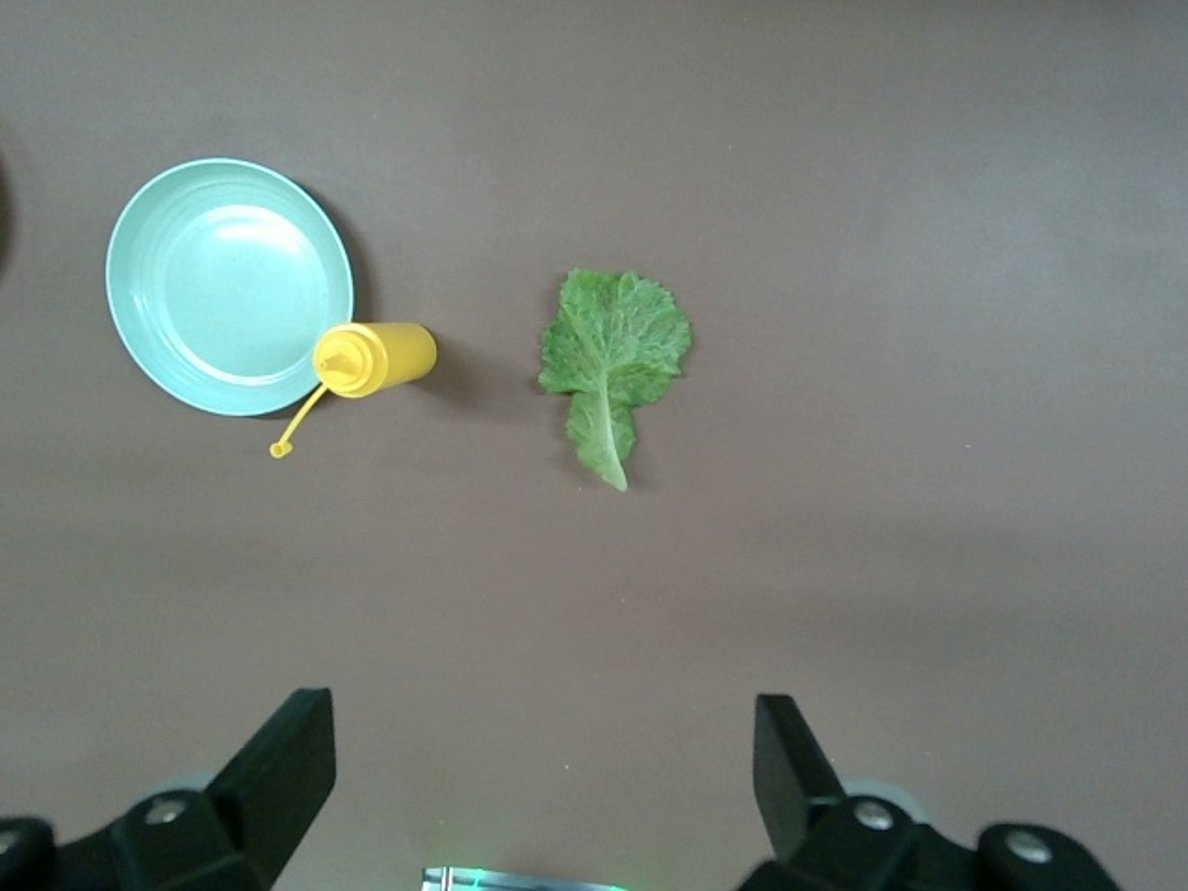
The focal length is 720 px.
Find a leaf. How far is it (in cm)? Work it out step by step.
Pixel: (617, 342)
Opposite edges: (569, 439), (644, 279)
Apparent size = √((644 - 569)² + (439 - 279)²) = 177 px
Real size ≈ 14.1 cm
Depth = focal length · real size / apparent size = 720 · 14.1 / 177 = 57.4 cm
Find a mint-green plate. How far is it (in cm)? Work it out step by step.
Pixel: (229, 268)
Opposite edges: (171, 395), (280, 176)
Apparent size = √((280 - 171)² + (395 - 176)²) = 245 px
Real size ≈ 19.9 cm
Depth = focal length · real size / apparent size = 720 · 19.9 / 245 = 58.5 cm
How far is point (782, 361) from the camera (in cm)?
58.3
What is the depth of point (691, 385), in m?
0.590
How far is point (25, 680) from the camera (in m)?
0.661
